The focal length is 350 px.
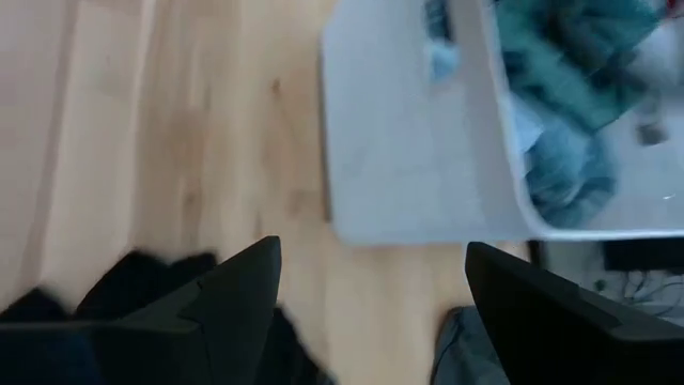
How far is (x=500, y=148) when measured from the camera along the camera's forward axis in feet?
0.598

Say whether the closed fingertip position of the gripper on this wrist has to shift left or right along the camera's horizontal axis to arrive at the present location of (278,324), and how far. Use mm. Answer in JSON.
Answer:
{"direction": "left", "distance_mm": 62}

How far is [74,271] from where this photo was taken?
0.807 feet

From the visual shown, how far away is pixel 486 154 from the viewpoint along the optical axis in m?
0.191

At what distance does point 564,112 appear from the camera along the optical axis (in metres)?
0.332

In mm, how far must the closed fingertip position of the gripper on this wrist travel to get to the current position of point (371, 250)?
280

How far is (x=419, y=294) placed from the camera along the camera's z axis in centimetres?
40.6

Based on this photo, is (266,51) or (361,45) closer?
(361,45)

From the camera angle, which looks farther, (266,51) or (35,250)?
(266,51)

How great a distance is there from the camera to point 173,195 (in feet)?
0.959

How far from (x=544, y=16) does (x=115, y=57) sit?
0.389 meters

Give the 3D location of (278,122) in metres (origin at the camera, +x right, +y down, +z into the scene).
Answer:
(-0.069, -0.076, 0.361)

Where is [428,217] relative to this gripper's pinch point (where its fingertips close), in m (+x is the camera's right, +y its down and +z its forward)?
(0.047, -0.003, 0.129)

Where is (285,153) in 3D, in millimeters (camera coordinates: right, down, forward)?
(-60, -43, 357)

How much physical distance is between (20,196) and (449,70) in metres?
0.305

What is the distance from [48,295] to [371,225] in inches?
9.42

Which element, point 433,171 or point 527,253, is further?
point 527,253

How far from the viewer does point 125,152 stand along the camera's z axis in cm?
28.1

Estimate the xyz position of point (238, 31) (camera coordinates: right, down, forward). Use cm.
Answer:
(-11.1, -17.2, 36.1)

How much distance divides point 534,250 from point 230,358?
1.910ft

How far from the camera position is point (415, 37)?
245 millimetres

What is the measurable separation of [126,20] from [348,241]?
0.288m

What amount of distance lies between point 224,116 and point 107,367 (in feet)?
1.058

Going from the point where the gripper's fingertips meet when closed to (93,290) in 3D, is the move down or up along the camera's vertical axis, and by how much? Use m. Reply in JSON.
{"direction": "down", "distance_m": 0.050}

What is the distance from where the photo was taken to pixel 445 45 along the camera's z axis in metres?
0.220

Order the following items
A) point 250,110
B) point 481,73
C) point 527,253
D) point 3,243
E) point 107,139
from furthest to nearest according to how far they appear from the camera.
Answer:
point 527,253
point 250,110
point 107,139
point 3,243
point 481,73

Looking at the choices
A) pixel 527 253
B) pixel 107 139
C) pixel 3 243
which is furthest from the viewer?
pixel 527 253
